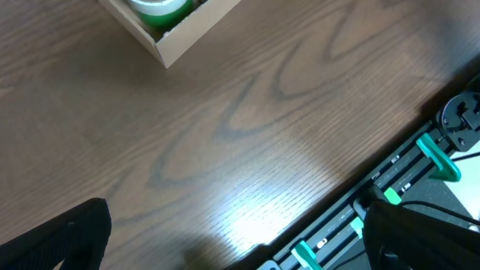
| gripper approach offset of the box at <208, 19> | 31 cm |
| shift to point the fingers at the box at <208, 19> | left by 4 cm; up by 3 cm |
